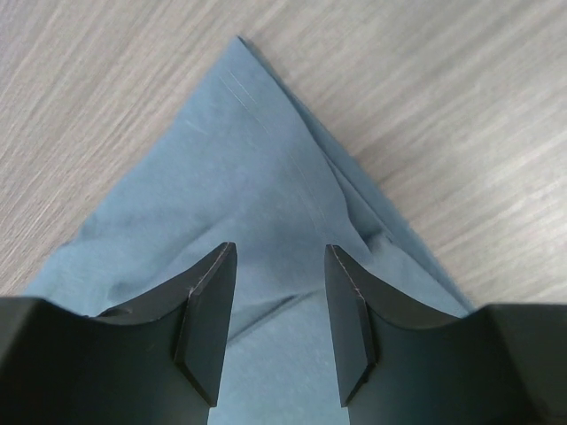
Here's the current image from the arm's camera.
1. In this wrist-cam shot, is the blue-grey cloth at (246, 172) right of the fingers? Write 1 for yes and 0 for no.
0
2. Teleop check — nudging the hand 0.1 m forward, would it still be short of the blue-grey cloth at (246, 172)? Write 1 for yes and 0 for no.
0
